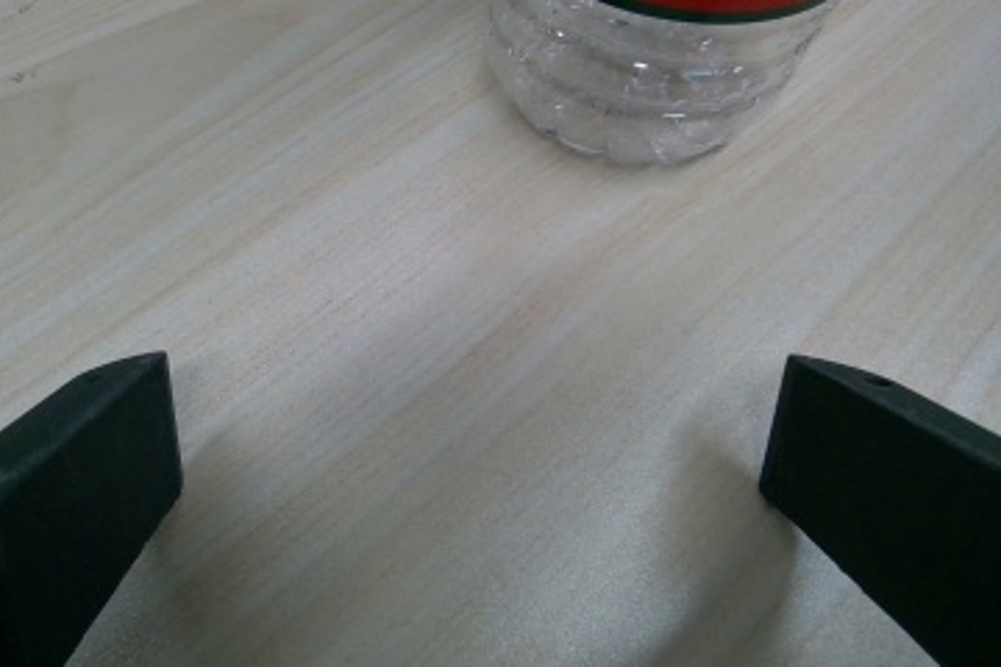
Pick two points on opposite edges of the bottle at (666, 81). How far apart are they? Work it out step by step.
Real span: about 5.3 cm
Endpoints: (501, 81), (785, 81)
Span in the image = 785 - 501 = 284 px
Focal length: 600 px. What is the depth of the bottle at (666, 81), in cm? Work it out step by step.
Distance = focal length * real span / span in the image = 600 * 5.3 / 284 = 11.2 cm
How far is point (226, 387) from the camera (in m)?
0.104
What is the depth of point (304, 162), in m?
0.127
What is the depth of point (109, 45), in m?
0.145
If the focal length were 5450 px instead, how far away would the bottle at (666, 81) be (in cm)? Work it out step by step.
Distance = focal length * real span / span in the image = 5450 * 5.3 / 284 = 101.7 cm
